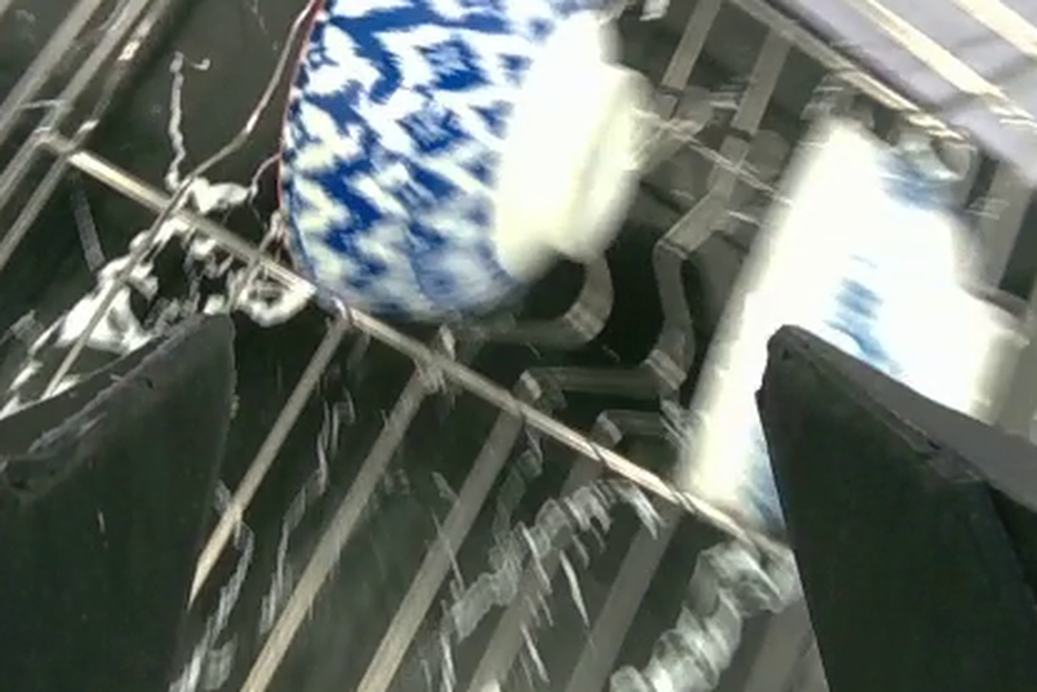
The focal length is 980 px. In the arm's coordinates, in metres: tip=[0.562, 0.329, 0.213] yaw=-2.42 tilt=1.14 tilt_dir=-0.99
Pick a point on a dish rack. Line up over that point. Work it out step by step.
Dish rack: pixel (3, 158)
Where the gripper would land: (333, 415)
Offset right in the image ≈ -0.106 m
Offset up in the image ≈ 0.077 m
Image right, in the arm's axes = (cos(yaw), sin(yaw)) = (cos(-2.42), sin(-2.42)) = (-0.751, -0.661)
Image up, in the arm's axes = (-sin(yaw), cos(yaw)) = (0.661, -0.751)
Move = offset right × image right + offset up × image up = -0.106 × (-0.751, -0.661) + 0.077 × (0.661, -0.751) = (0.131, 0.012) m
New position = tip + move = (0.562, 0.329) + (0.131, 0.012) = (0.693, 0.341) m
Length of the move = √(0.131² + 0.012²) = 0.132 m
Lined up before moving (within 0.02 m)? 0.132 ≥ 0.02, so no
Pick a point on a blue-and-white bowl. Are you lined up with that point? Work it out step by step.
Blue-and-white bowl: pixel (466, 111)
Where the gripper would land: (333, 415)
Offset right in the image ≈ 0.012 m
Offset up in the image ≈ 0.060 m
Image right, in the arm's axes = (cos(yaw), sin(yaw)) = (cos(-2.42), sin(-2.42)) = (-0.751, -0.661)
Image up, in the arm's axes = (-sin(yaw), cos(yaw)) = (0.661, -0.751)
Move = offset right × image right + offset up × image up = 0.012 × (-0.751, -0.661) + 0.060 × (0.661, -0.751) = (0.031, -0.053) m
New position = tip + move = (0.562, 0.329) + (0.031, -0.053) = (0.593, 0.276) m
Length of the move = √(0.031² + (-0.053)²) = 0.061 m
Lined up (within 0.02 m)? 0.061 ≥ 0.02, so no
